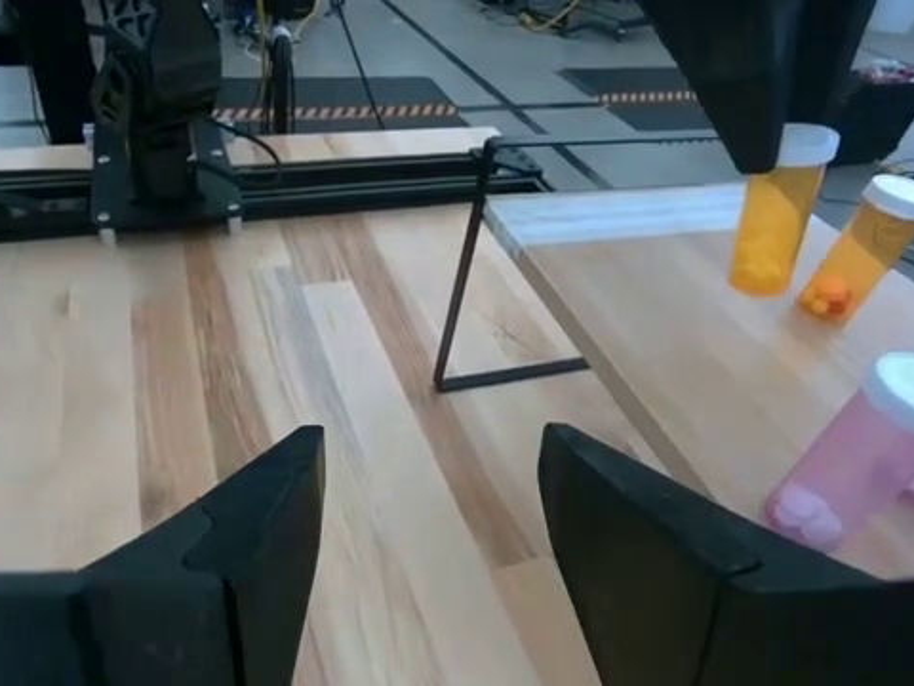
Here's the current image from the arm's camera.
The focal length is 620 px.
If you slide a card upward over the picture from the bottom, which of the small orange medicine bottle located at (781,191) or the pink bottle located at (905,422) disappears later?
the small orange medicine bottle
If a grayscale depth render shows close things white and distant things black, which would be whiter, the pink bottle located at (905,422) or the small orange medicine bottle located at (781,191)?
the pink bottle
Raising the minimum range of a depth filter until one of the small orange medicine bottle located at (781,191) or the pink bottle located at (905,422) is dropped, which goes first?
the pink bottle
